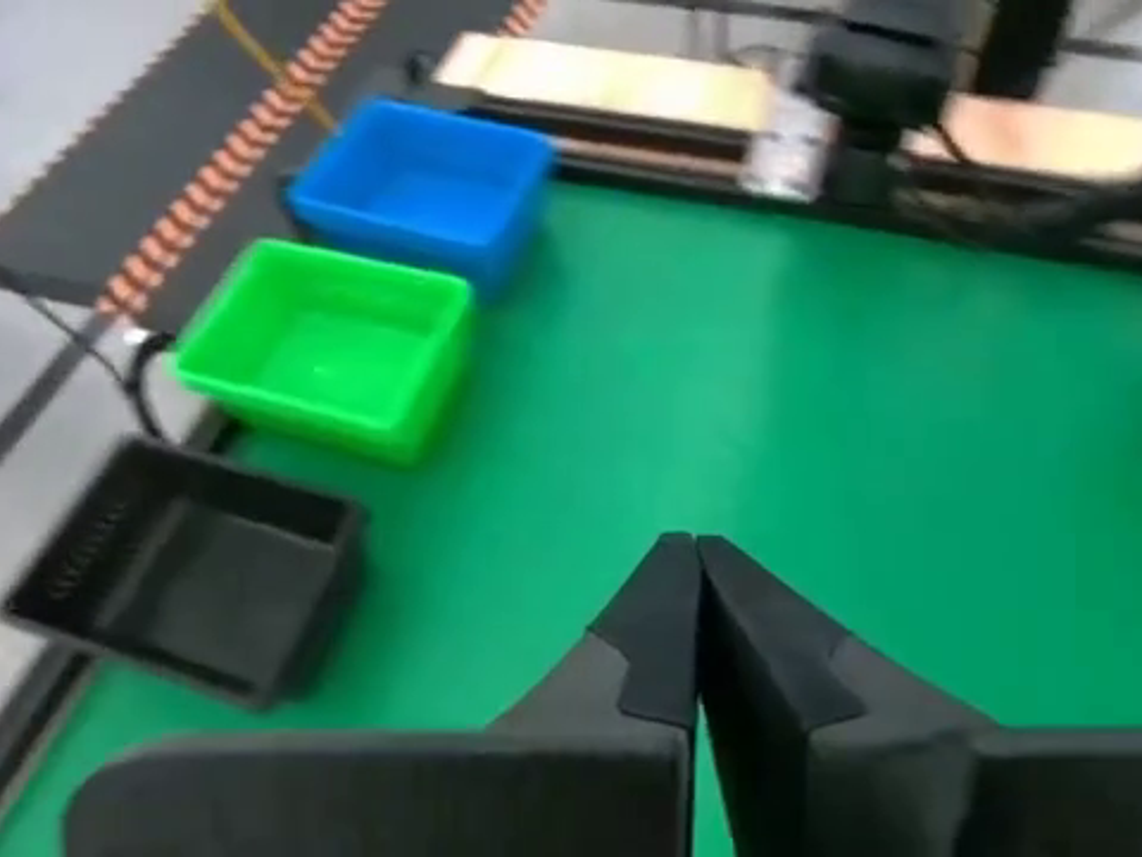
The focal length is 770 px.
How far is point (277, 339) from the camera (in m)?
0.52
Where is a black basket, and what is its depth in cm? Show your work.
Pixel: (191, 572)
Edges: (63, 524), (338, 616)
Apparent size = sqrt((338 - 63)^2 + (616 - 524)^2) = 290 px
Real size ≈ 15.8 cm
Depth = focal length * real size / apparent size = 770 * 15.8 / 290 = 42.0 cm
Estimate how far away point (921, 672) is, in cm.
40.7
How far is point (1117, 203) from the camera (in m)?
0.51
